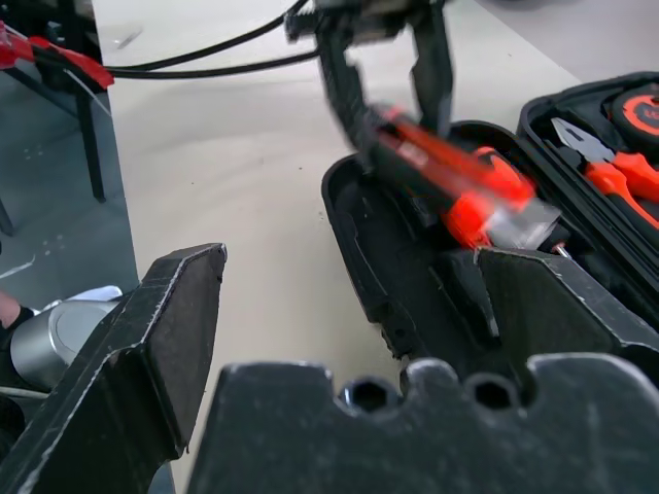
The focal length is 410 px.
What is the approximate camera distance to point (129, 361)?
0.190 ft

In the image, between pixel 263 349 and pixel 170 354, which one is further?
pixel 263 349

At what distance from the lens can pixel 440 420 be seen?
0.149 feet

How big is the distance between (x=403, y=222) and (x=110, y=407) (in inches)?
8.70

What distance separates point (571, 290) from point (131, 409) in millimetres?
72

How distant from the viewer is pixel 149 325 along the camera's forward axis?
6.1 centimetres

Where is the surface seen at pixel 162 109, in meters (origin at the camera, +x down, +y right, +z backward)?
(-0.114, -0.139, -0.345)

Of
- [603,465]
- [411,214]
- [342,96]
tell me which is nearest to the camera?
[603,465]

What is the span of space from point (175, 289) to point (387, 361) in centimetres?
16.9

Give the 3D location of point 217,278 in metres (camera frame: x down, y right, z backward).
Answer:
(0.008, -0.026, -0.097)

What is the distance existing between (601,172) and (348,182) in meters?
0.156

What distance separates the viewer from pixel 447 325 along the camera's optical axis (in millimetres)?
220

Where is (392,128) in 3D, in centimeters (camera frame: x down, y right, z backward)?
(-5.7, 3.3, -20.1)

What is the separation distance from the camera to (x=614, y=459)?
41 millimetres

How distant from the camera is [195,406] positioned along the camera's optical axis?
74mm

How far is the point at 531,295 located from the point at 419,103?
0.161 metres

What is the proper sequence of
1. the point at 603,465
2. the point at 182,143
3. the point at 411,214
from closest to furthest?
the point at 603,465 → the point at 411,214 → the point at 182,143

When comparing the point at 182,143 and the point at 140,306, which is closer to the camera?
the point at 140,306

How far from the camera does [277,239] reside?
0.265 m

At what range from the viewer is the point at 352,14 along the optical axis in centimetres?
19.3

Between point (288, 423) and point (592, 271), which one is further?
point (592, 271)

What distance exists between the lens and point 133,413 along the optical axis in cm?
6.1

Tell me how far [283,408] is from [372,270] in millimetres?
177
